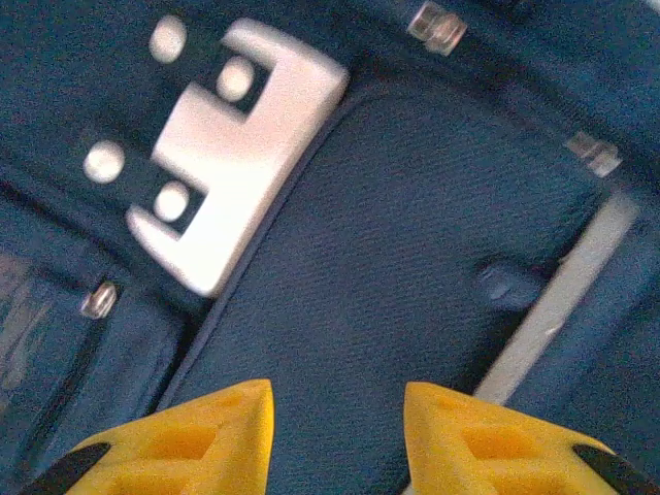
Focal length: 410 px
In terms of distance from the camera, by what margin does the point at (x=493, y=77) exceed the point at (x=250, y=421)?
7.8cm

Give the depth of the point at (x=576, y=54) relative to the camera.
14.4cm

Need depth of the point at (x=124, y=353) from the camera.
18.7cm

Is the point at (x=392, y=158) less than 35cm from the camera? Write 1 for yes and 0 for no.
1

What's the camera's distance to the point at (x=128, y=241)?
17.8cm

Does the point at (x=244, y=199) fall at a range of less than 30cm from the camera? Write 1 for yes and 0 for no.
1

